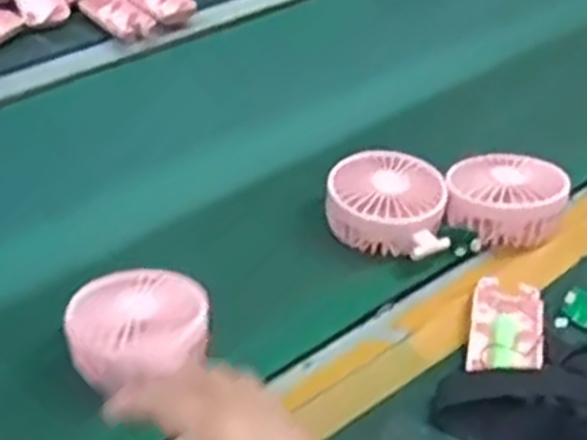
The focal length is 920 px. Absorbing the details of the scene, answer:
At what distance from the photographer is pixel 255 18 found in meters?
0.967

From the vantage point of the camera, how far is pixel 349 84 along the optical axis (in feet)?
3.371

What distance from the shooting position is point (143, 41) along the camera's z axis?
0.893 metres

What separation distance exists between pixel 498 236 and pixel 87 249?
38.9 centimetres

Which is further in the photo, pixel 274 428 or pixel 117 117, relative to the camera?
pixel 117 117

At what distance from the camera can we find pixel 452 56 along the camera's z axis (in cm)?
110.5

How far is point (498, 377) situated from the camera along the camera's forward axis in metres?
0.576

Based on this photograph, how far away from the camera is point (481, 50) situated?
3.701ft

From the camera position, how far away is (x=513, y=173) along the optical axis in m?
0.695

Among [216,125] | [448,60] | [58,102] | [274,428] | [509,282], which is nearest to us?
[274,428]

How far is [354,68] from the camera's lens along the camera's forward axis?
3.408ft

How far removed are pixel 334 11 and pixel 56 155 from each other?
1.218 ft

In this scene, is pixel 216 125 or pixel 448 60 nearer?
pixel 216 125

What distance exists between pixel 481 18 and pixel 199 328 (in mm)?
720

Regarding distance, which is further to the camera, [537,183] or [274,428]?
[537,183]

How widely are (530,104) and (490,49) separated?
0.202 meters

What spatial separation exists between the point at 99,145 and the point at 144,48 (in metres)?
0.108

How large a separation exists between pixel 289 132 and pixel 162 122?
0.149 metres

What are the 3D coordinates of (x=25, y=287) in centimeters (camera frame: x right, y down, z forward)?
(-24.5, 6.2, 82.0)

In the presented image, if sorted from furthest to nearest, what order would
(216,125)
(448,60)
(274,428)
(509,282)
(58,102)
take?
(448,60)
(216,125)
(58,102)
(509,282)
(274,428)

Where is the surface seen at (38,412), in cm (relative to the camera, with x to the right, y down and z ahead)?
(-15.1, 11.4, 53.1)

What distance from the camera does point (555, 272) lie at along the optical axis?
26.46 inches

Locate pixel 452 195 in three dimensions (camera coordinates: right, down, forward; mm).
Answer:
(115, -18, 678)
